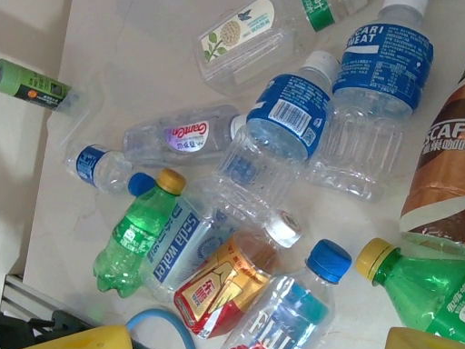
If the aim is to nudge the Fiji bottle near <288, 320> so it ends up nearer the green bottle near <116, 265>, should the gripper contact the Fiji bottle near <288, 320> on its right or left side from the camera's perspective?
right

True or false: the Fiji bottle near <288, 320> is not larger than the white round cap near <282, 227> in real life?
false

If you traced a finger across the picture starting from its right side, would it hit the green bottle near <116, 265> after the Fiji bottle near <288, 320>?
yes

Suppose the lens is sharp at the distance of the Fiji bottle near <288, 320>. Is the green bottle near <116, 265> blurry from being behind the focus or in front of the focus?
behind the focus

